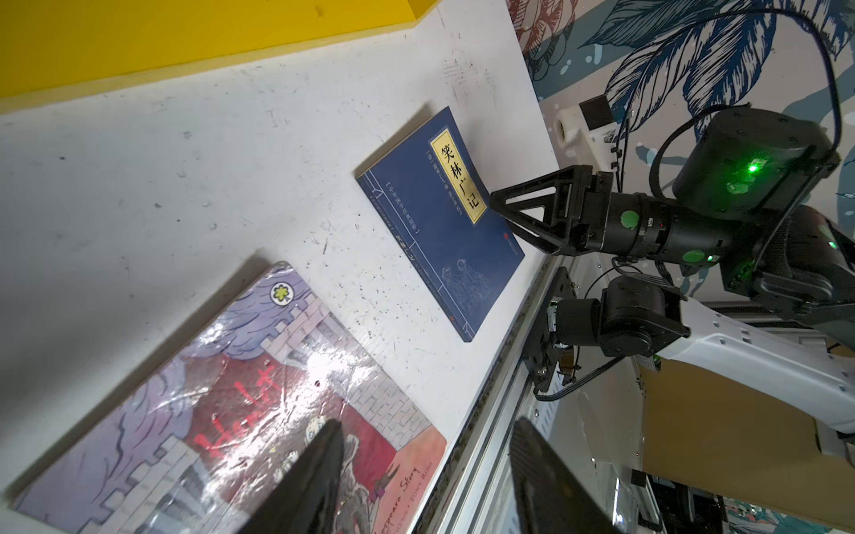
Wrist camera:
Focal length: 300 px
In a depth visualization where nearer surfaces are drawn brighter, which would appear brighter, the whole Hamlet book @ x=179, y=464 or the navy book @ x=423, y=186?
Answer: the whole Hamlet book
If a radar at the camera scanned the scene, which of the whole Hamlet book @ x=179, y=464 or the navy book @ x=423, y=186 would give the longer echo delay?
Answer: the navy book
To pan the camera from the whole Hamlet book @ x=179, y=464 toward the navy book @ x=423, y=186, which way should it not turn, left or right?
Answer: left
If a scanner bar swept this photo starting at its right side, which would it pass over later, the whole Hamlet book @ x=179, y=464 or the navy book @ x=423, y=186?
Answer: the whole Hamlet book
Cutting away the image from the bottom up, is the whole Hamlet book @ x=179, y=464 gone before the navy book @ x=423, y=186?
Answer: yes
